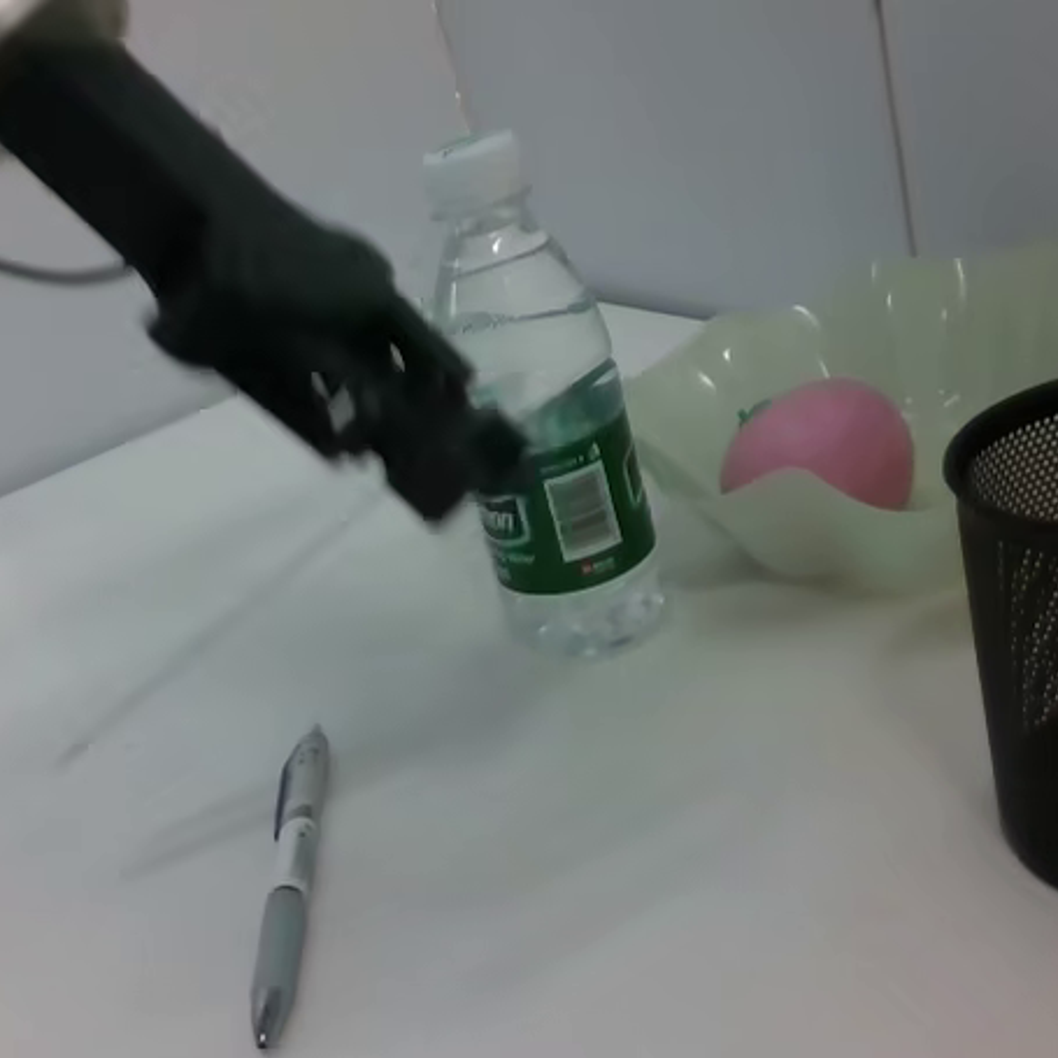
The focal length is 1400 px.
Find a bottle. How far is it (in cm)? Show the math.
Position in the image: (570, 533)
Edge pixels: (477, 137), (598, 653)
Size in the image = √((598 - 477)² + (653 - 137)²) = 530 px
True size ≈ 17.9 cm
Depth = focal length · true size / size in the image = 1400 · 17.9 / 530 = 47.3 cm
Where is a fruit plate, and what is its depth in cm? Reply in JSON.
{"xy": [947, 336], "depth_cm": 57.8}
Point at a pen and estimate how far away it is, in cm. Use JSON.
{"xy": [308, 773], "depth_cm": 47.0}
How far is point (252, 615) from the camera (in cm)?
62.0
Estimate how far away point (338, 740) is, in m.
0.502
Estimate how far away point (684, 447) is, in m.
0.572
